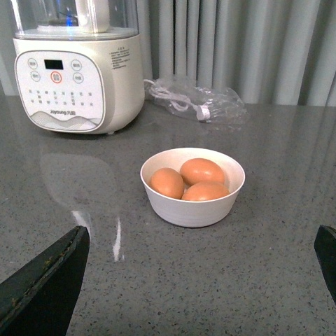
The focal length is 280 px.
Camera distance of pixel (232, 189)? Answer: Approximately 325 mm
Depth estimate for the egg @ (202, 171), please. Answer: Approximately 342 mm
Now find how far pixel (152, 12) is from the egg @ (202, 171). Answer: Approximately 474 mm
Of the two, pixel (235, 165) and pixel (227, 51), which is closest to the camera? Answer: Pixel (235, 165)
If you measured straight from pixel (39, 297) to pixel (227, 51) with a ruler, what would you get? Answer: Approximately 687 mm
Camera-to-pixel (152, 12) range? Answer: Approximately 639 mm
